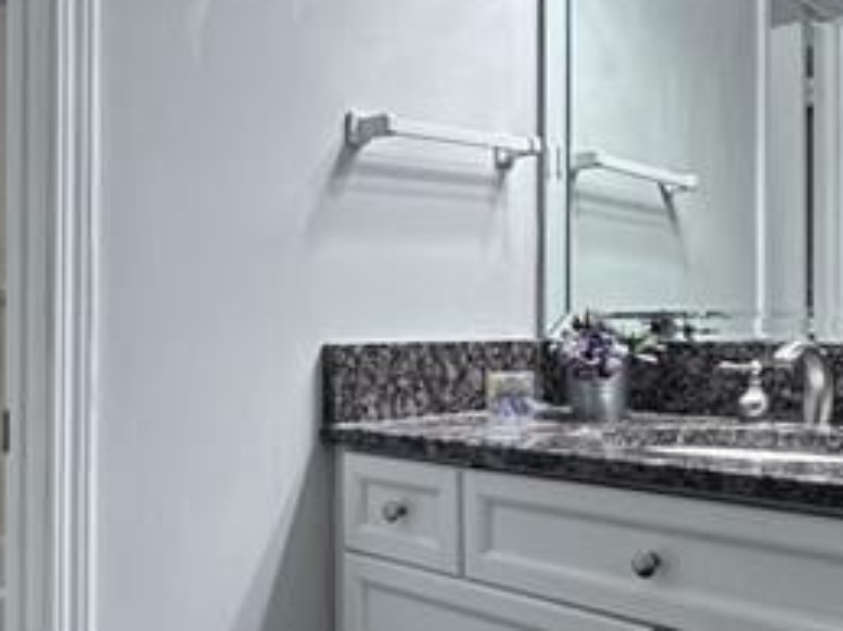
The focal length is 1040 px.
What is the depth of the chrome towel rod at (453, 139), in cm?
171.5
